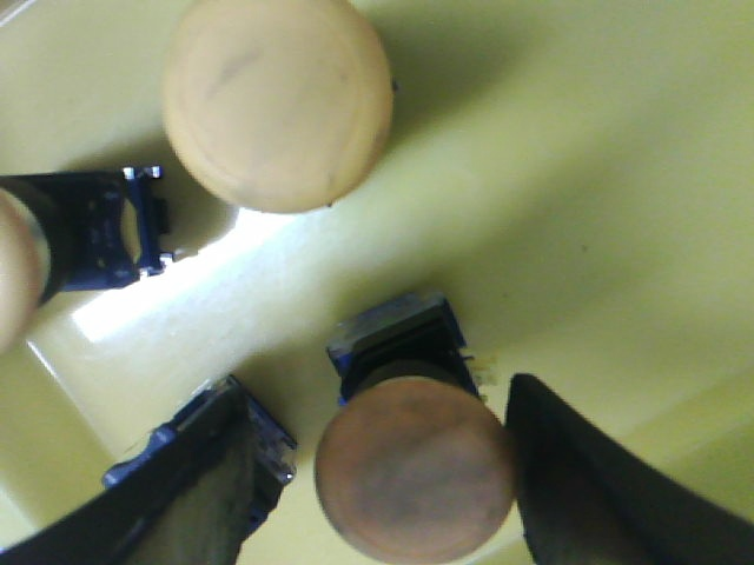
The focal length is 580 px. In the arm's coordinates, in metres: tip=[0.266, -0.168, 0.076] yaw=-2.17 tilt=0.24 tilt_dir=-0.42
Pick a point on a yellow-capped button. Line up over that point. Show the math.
Yellow-capped button: pixel (412, 465)
Spot straight below the gripper: (387, 428)
Offset right in the image ≈ 0.004 m
Offset up in the image ≈ -0.001 m
Image right, in the arm's axes = (cos(yaw), sin(yaw)) = (cos(-2.17), sin(-2.17)) = (-0.564, -0.826)
Image up, in the arm's axes = (-sin(yaw), cos(yaw)) = (0.826, -0.564)
Move = offset right * image right + offset up * image up = 0.004 * (-0.564, -0.826) + (-0.001) * (0.826, -0.564) = (-0.003, -0.003) m
Target = tip + move = (0.266, -0.168) + (-0.003, -0.003) = (0.263, -0.171) m
Distance to move = sqrt((-0.003)^2 + (-0.003)^2) = 0.004 m
Lined up before moving (within 0.02 m)? 0.004 < 0.02, so yes
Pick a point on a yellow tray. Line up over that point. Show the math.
Yellow tray: pixel (613, 177)
Spot straight below the gripper: (387, 428)
Offset right in the image ≈ 0.064 m
Offset up in the image ≈ 0.050 m
Image right, in the arm's axes = (cos(yaw), sin(yaw)) = (cos(-2.17), sin(-2.17)) = (-0.564, -0.826)
Image up, in the arm's axes = (-sin(yaw), cos(yaw)) = (0.826, -0.564)
Move = offset right * image right + offset up * image up = 0.064 * (-0.564, -0.826) + 0.050 * (0.826, -0.564) = (0.005, -0.081) m
Target = tip + move = (0.266, -0.168) + (0.005, -0.081) = (0.271, -0.249) m
Distance to move = sqrt(0.005^2 + (-0.081)^2) = 0.081 m
Lined up before moving (within 0.02 m)? 0.081 >= 0.02, so no
